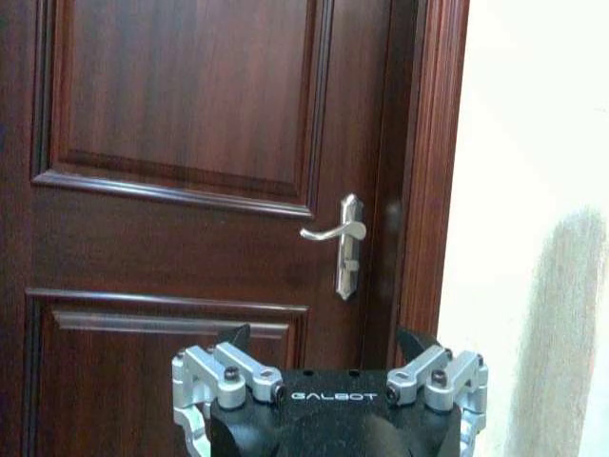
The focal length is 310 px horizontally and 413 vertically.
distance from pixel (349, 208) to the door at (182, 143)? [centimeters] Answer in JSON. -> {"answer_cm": 30.9}
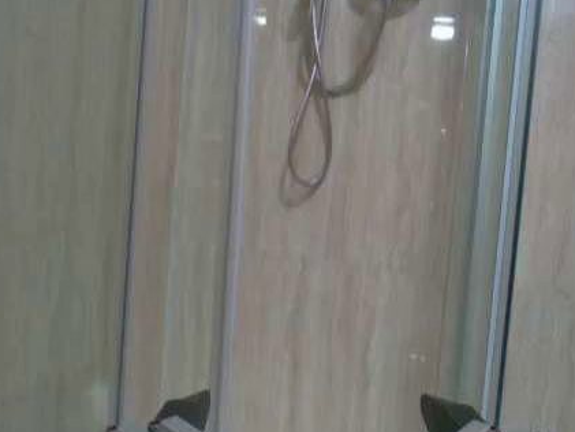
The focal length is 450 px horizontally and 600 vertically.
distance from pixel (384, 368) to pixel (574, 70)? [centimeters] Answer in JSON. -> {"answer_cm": 73.0}
